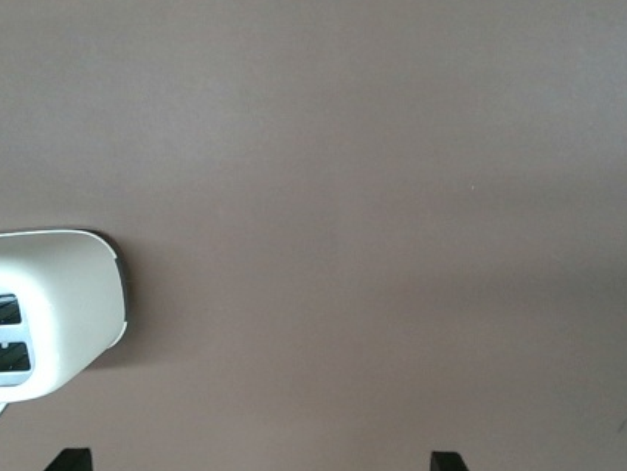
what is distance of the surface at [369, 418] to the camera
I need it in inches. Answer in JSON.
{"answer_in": 24.7}
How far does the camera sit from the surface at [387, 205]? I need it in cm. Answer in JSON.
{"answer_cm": 59.4}
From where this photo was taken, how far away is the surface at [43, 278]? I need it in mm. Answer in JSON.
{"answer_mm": 462}
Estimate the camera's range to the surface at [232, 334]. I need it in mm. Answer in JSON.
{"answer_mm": 618}
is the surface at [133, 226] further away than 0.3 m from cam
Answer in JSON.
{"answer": true}
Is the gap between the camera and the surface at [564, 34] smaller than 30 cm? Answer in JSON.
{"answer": false}
